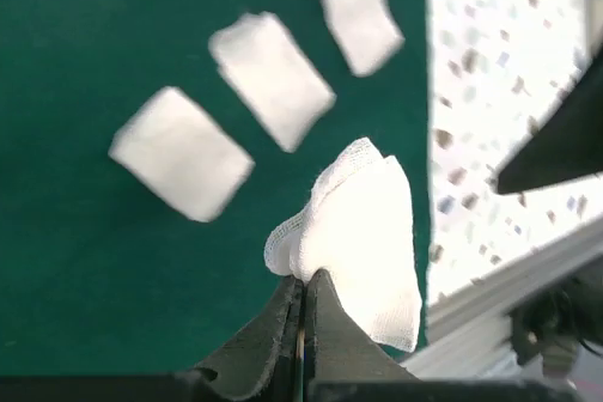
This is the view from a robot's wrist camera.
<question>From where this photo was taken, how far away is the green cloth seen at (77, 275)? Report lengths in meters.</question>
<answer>0.231m.</answer>
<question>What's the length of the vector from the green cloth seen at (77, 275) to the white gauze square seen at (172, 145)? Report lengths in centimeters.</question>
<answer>8.0cm.</answer>
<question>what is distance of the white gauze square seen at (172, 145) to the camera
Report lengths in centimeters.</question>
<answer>24.3cm.</answer>
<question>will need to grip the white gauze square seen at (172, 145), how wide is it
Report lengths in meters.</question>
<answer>0.067m.</answer>
